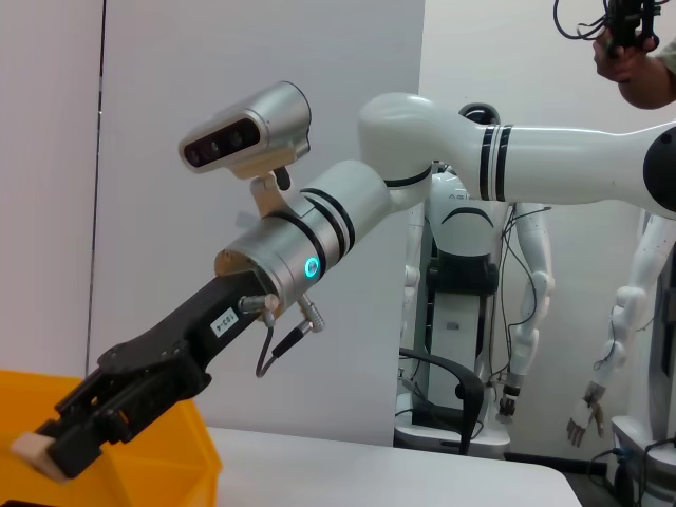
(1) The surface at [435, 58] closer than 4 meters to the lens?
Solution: yep
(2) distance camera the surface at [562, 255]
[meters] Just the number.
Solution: 2.748
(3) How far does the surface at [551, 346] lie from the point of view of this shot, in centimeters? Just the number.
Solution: 279.2
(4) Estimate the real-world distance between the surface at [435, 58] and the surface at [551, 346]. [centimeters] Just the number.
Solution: 132.3
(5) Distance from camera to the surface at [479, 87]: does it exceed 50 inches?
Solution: yep
